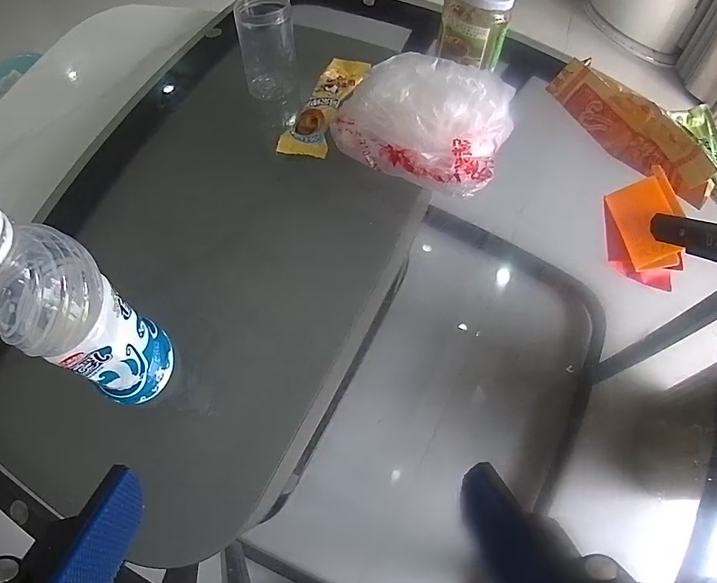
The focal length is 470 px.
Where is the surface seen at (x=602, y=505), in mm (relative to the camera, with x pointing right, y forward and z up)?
(452, 703, -361)

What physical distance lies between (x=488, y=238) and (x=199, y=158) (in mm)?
618

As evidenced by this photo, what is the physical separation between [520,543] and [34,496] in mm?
382

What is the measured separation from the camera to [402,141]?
0.338m

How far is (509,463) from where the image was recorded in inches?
28.59

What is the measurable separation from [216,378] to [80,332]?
0.538ft

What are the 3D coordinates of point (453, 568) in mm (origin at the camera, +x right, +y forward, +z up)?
(165, 651, -435)

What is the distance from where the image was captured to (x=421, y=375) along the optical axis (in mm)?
779

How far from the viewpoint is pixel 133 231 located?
40.0 cm

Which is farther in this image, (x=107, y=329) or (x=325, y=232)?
(x=325, y=232)

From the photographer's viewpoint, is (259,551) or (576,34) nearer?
(259,551)

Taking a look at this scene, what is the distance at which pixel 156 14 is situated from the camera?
1.845 ft

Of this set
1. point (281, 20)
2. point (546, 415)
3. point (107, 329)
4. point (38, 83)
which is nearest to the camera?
point (107, 329)

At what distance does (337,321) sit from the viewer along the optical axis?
37.9 centimetres

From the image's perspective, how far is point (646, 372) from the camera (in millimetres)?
810

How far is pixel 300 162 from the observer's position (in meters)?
0.438

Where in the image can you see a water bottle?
(63,309)

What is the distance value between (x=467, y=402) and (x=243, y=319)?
507mm
